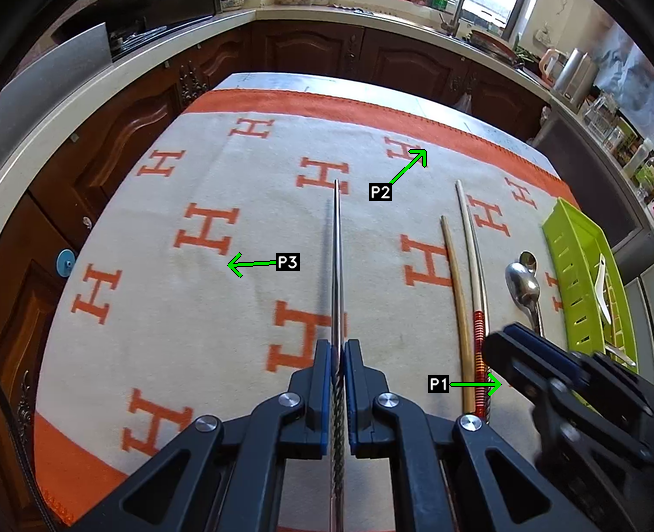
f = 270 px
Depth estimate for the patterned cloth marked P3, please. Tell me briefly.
Approximately 17.7cm.
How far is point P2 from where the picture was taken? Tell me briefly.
It's 28.1cm away.
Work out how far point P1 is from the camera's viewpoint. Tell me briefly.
It's 15.2cm away.
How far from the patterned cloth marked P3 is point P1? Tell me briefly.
That's roughly 21.6cm.
